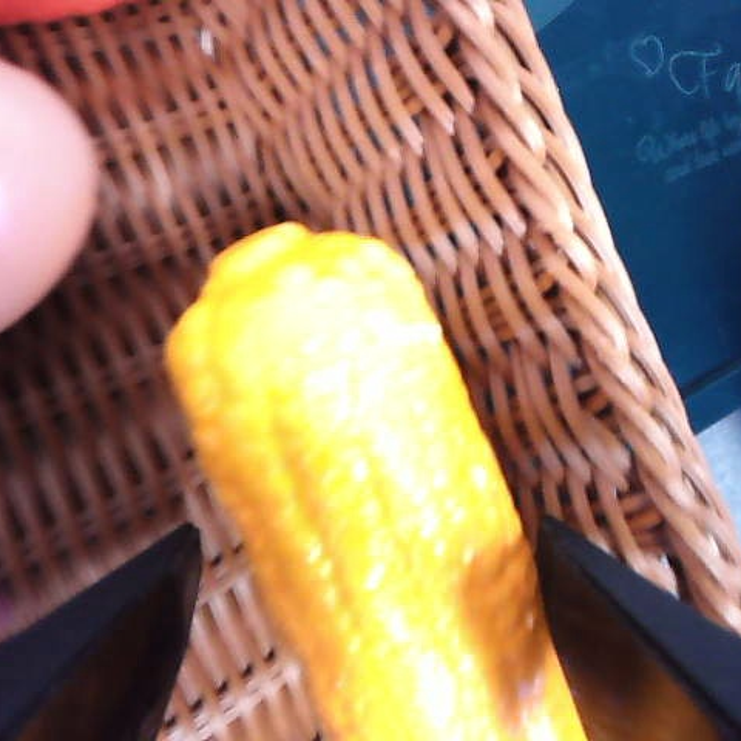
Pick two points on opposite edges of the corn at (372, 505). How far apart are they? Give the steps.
Real size ~ 4.3 cm
Edge pixels: (249, 557), (495, 455)
Size in the image = sqrt((495 - 249)**2 + (557 - 455)**2) = 266 px
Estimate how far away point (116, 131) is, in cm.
14.5
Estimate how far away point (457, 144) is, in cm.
12.3
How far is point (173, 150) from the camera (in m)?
0.149
